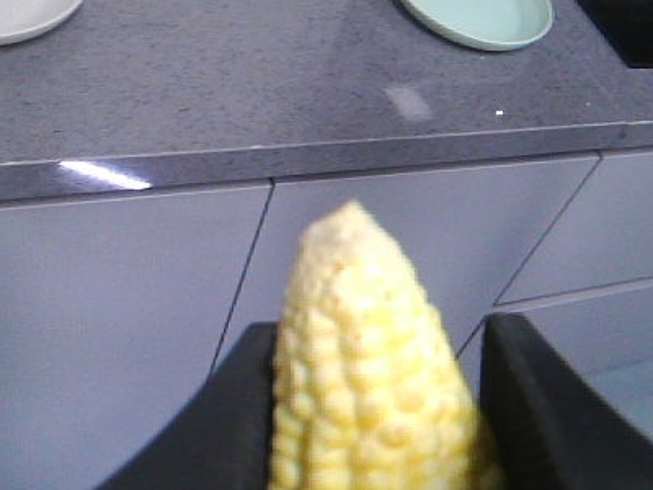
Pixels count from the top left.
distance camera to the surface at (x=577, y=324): 131.7 cm
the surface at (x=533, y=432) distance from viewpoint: 8.4 cm
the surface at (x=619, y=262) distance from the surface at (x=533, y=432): 115.3 cm
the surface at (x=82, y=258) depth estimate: 74.1 cm
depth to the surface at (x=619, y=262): 116.3 cm
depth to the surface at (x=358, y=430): 8.8 cm
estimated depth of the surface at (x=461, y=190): 84.9 cm
